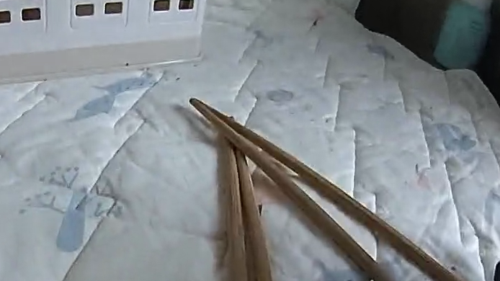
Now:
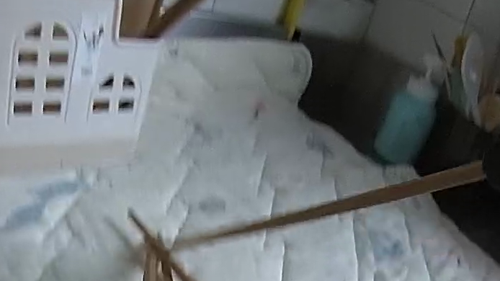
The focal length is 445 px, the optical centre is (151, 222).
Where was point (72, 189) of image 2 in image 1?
[140, 85]
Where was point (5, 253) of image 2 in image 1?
[77, 139]
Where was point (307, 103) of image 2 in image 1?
[364, 16]
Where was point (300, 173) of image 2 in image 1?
[364, 71]
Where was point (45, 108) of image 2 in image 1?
[107, 9]
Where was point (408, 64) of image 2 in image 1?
out of view
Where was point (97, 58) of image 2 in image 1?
out of view
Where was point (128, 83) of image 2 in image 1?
out of view
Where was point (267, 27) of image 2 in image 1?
out of view
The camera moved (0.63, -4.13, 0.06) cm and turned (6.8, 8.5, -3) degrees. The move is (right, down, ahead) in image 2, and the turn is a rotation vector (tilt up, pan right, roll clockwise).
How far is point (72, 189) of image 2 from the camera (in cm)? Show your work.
In image 1: (140, 85)
Lens distortion: too large to triangulate
Depth: about 32.6 cm
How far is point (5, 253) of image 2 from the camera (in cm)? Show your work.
In image 1: (77, 139)
Lens distortion: too large to triangulate
Depth: about 25.7 cm
